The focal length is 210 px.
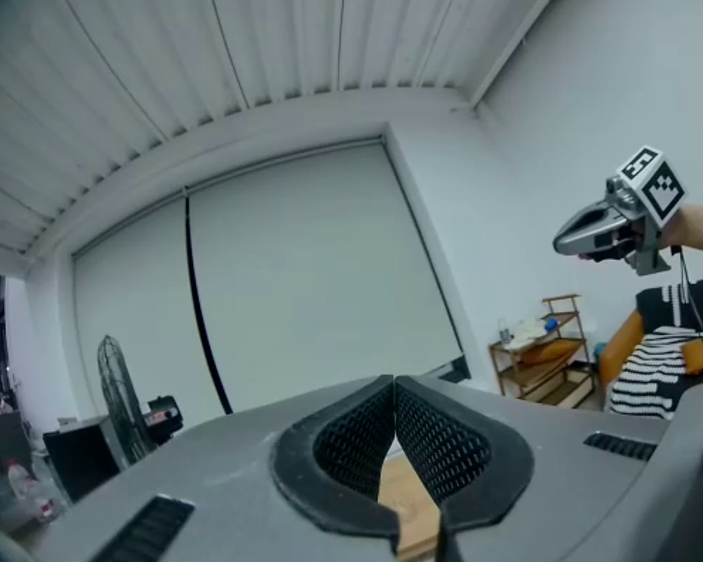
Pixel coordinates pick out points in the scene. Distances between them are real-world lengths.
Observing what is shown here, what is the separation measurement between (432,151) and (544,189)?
1.003 meters

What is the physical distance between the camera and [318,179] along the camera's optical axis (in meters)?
1.586

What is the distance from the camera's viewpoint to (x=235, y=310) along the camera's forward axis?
143.5 centimetres

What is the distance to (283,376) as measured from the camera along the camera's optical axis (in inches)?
54.73

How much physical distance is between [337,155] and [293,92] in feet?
2.002

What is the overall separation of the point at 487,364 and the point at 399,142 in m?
1.767

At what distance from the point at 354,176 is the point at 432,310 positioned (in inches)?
47.39

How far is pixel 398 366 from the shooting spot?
1426 millimetres

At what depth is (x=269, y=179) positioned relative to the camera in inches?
61.85

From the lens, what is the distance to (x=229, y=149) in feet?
4.467

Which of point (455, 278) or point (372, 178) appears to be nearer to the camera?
point (455, 278)

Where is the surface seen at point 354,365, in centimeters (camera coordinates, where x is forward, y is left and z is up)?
(141.9, -0.9, -57.5)

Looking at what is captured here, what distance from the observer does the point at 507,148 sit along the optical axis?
56.20 inches

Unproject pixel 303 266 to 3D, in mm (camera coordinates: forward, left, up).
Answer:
(1494, 336, 102)

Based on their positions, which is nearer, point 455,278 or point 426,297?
point 455,278

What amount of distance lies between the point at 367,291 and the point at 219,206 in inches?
51.43

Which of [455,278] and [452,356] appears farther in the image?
[452,356]

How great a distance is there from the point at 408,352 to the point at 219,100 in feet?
7.458

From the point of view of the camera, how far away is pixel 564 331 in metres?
1.203

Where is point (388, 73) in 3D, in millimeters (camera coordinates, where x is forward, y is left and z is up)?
(1282, -226, 1670)

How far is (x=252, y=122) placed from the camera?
1.328 m
